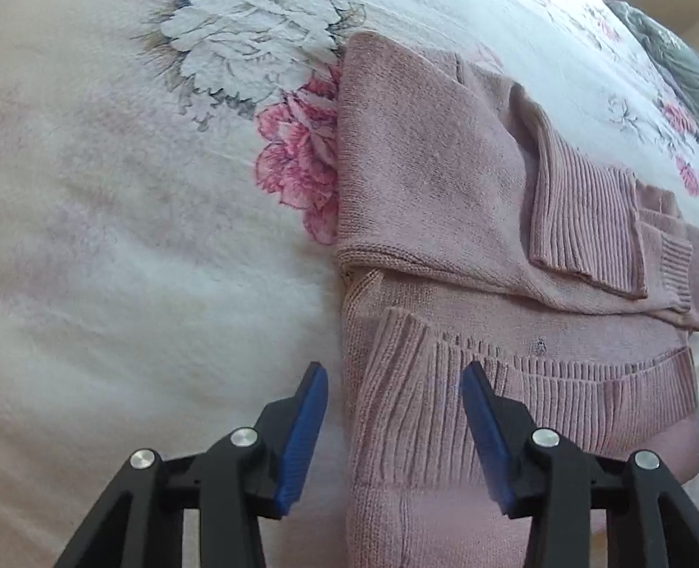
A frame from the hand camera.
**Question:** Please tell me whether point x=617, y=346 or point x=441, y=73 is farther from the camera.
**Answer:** point x=617, y=346

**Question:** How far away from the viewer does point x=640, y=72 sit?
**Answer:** about 49.2 centimetres

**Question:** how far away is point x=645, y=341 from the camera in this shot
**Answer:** about 26.3 centimetres

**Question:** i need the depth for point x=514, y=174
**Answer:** about 22.8 centimetres

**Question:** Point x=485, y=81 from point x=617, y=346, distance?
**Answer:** about 25.8 centimetres

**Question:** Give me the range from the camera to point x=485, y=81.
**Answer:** about 23.4 centimetres

